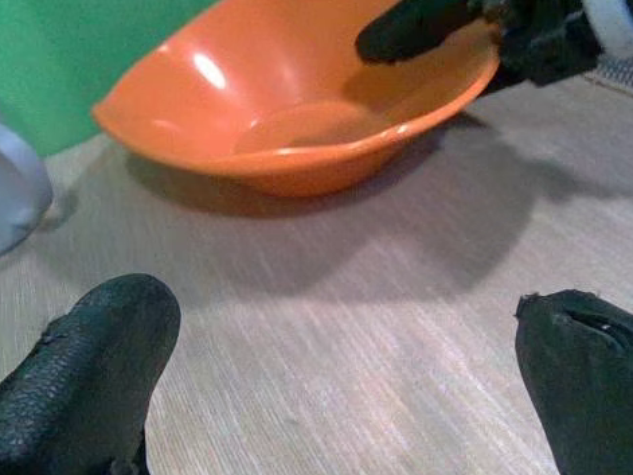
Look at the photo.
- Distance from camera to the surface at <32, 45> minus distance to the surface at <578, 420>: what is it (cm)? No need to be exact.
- 23 cm
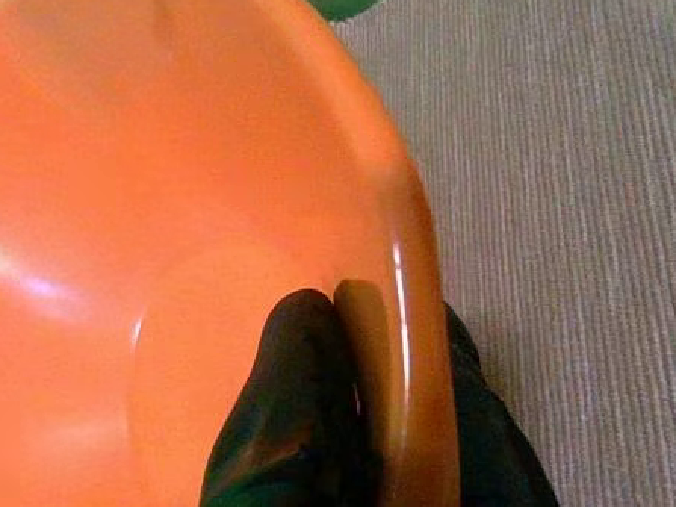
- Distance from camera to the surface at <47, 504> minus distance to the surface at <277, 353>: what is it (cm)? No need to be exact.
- 10 cm
